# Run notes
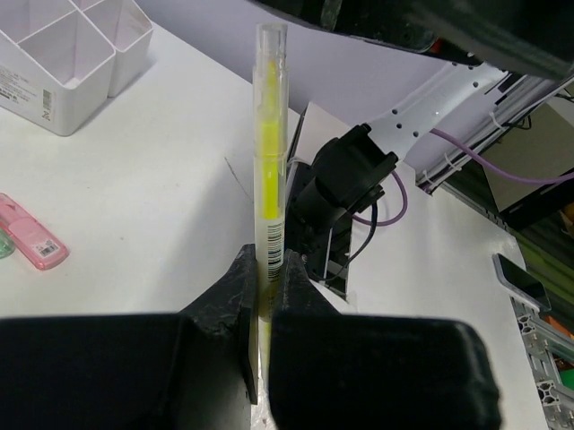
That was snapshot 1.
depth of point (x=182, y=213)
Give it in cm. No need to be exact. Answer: Maybe 40 cm.
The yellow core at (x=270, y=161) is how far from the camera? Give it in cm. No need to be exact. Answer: Close to 10 cm.
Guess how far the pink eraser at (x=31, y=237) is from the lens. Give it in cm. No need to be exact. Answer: Looks like 30 cm.
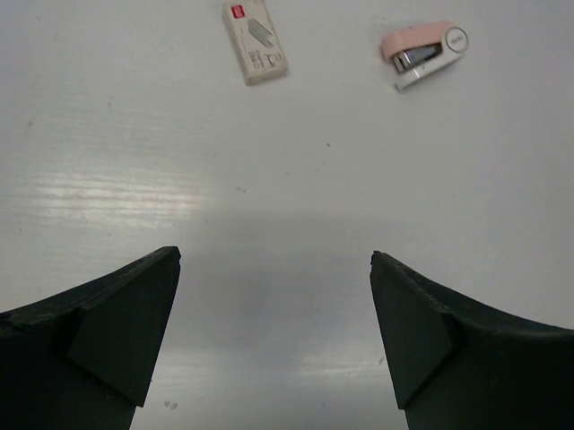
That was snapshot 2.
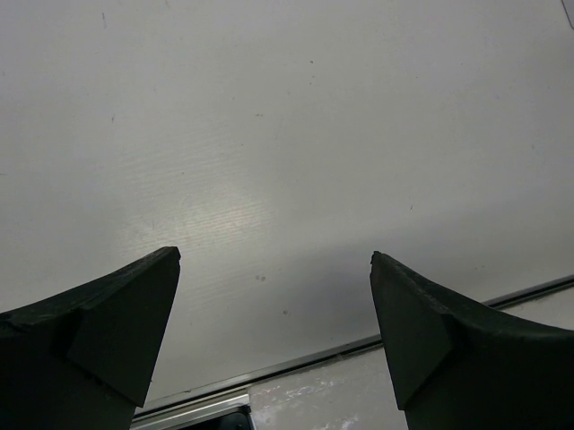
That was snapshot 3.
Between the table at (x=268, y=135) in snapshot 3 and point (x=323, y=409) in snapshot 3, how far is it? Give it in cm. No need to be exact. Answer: About 27 cm.
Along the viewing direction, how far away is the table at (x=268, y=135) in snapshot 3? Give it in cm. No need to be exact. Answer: 35 cm or so.
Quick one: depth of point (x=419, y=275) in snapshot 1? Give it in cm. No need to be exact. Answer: Roughly 58 cm.
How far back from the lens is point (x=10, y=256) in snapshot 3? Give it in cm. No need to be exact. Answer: Somewhere near 33 cm.
